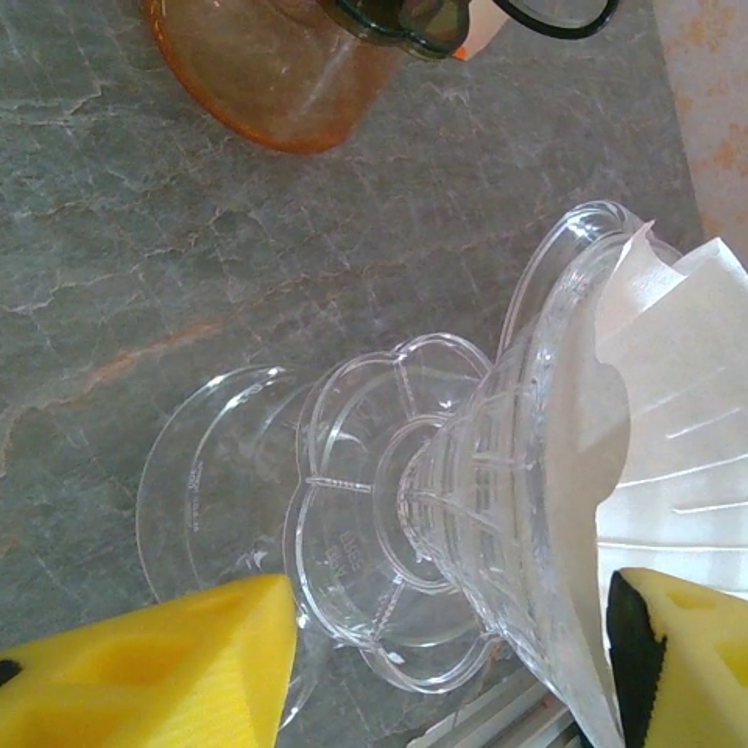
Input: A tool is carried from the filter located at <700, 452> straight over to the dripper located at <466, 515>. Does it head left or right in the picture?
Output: Left
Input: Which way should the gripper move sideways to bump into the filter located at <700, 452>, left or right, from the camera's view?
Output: Right
